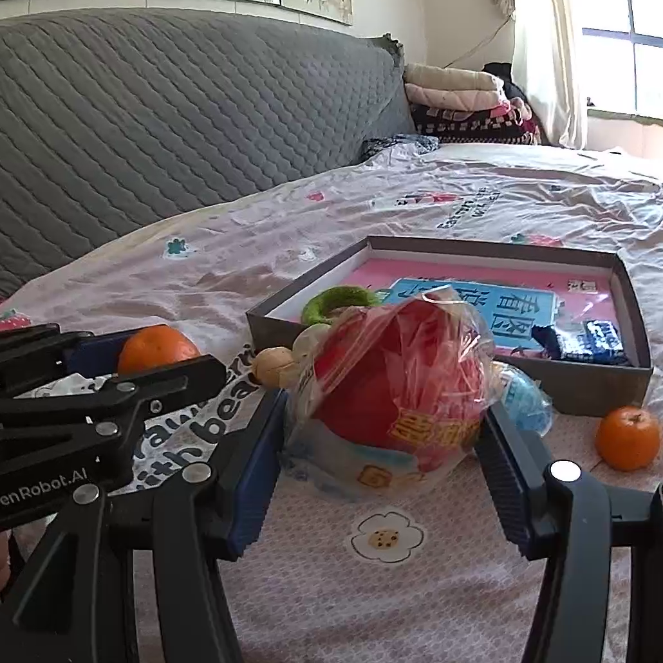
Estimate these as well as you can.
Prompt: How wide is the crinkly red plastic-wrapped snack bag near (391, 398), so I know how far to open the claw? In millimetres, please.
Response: ~52 millimetres

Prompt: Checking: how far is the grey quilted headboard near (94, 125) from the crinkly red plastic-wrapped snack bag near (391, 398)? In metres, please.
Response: ~0.864 metres

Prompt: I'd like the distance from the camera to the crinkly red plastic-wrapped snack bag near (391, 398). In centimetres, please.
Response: ~9.3 centimetres

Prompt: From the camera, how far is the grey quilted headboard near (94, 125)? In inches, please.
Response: ~23.6 inches

